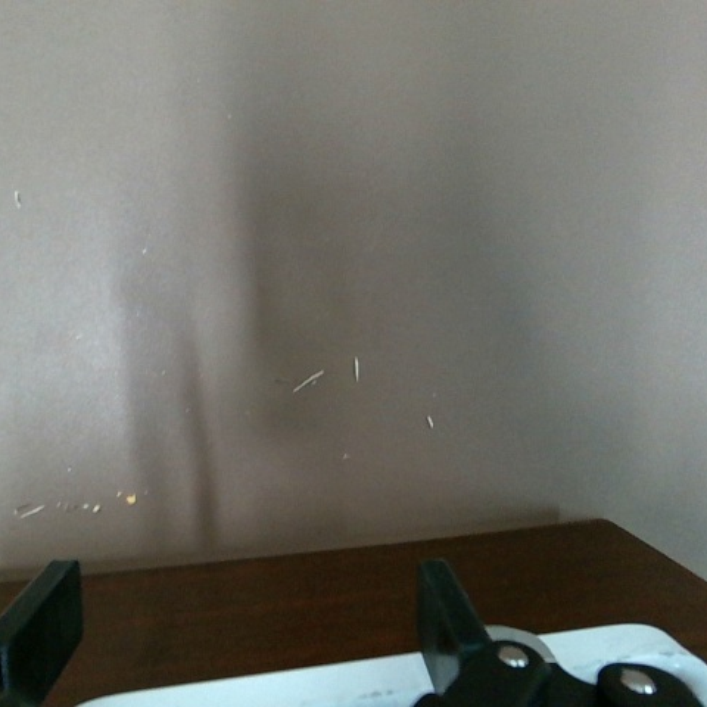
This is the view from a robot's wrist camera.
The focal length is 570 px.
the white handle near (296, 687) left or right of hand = Right.
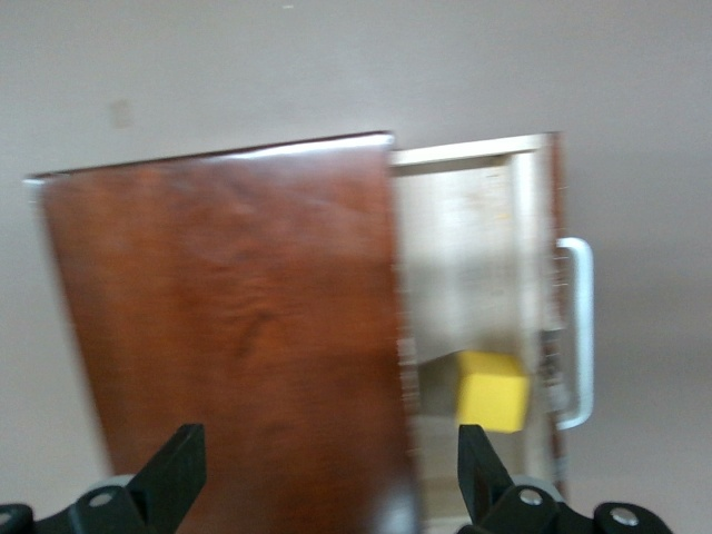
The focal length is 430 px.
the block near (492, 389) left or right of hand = Right.
